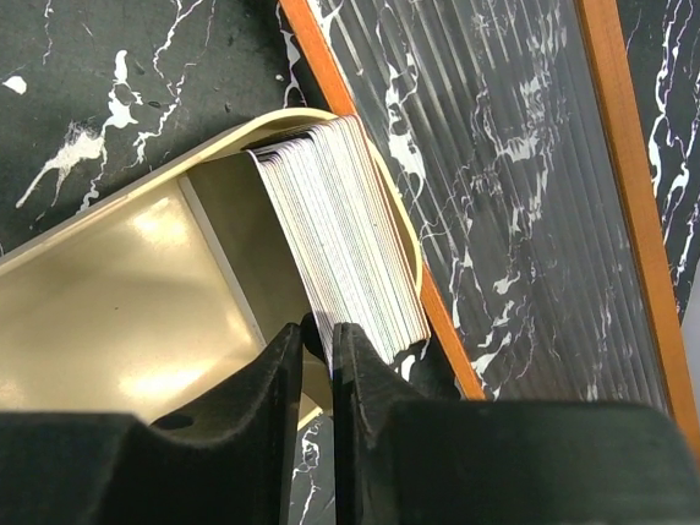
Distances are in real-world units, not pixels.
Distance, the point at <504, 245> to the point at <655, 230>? Somewhere around 0.146 m.
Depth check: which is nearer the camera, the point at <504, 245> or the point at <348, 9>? The point at <348, 9> is closer to the camera.
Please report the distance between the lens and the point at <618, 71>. I'd say 0.289 m.
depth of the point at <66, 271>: Looks like 0.164 m.
